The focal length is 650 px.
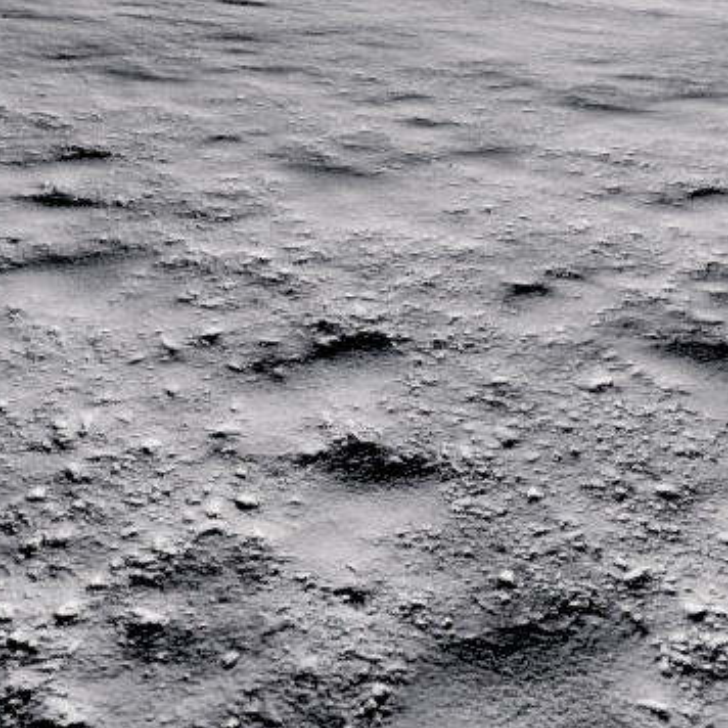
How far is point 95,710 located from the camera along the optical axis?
2128 mm

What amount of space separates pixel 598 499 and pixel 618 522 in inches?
5.9

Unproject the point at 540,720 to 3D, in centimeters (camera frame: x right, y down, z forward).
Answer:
(60, 122, 205)

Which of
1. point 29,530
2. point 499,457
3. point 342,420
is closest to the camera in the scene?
point 29,530

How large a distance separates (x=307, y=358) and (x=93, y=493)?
4.64ft

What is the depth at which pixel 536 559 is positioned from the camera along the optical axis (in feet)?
8.63

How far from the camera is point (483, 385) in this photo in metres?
3.65

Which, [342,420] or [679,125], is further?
[679,125]

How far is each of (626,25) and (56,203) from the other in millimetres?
12572

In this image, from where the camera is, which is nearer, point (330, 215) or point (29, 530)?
point (29, 530)

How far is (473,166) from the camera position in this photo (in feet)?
22.1

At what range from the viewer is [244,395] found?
11.8 ft

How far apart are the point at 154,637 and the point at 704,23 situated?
16.7 meters

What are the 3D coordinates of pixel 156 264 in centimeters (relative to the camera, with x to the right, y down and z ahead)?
(-146, -66, 489)

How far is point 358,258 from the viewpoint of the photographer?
4.97 metres

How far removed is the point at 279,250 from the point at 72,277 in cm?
143

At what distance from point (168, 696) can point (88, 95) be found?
7.90 m

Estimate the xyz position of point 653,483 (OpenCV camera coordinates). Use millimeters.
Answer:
(1377, 575, 2981)

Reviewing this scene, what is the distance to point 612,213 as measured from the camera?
570 cm

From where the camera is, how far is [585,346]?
3.95 metres

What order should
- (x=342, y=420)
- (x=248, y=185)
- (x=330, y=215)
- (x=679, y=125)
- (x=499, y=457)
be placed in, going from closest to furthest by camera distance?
(x=499, y=457)
(x=342, y=420)
(x=330, y=215)
(x=248, y=185)
(x=679, y=125)

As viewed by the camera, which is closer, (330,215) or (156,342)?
(156,342)

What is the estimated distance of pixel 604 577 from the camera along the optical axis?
2.54 metres
